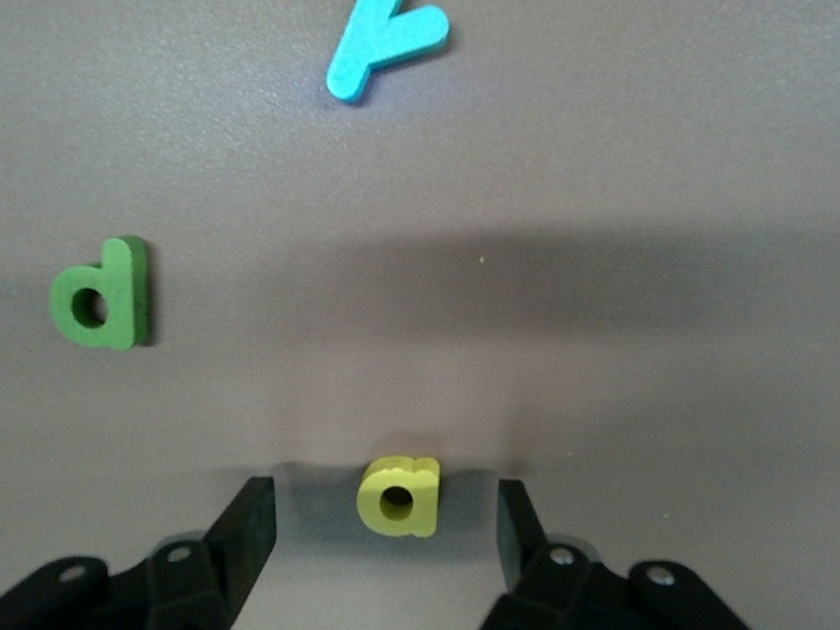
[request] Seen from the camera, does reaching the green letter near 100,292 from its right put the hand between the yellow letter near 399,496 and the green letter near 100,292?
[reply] yes
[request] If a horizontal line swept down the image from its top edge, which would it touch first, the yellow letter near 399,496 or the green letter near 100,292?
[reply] the green letter
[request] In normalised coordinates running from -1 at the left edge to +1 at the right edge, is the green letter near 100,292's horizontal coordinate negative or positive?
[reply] negative
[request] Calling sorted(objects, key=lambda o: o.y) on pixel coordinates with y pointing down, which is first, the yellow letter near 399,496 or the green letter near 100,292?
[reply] the green letter
